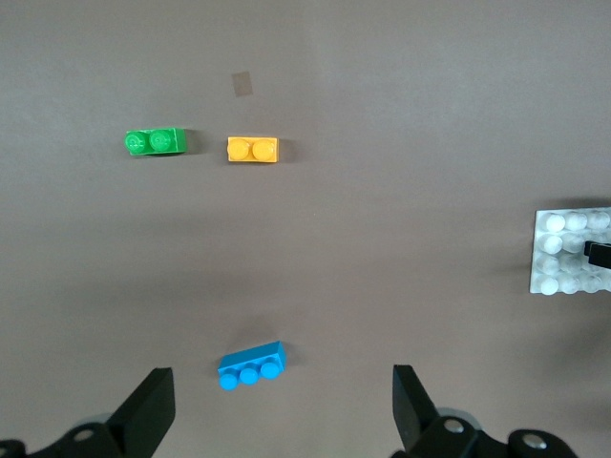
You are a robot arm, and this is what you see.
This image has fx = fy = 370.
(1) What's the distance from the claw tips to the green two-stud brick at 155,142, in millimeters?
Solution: Around 383 millimeters.
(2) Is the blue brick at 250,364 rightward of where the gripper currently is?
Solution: No.
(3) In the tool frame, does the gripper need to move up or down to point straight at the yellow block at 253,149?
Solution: Up.
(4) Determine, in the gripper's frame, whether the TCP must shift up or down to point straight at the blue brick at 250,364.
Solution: Down.
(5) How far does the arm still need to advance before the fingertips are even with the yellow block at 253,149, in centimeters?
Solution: Around 31.6 centimeters.
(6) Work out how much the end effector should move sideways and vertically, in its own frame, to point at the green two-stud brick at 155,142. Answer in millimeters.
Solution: 180 millimeters to the left, then 148 millimeters up.
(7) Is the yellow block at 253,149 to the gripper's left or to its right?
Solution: Left.
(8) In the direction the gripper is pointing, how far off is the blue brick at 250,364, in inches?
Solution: Around 14.6 inches.
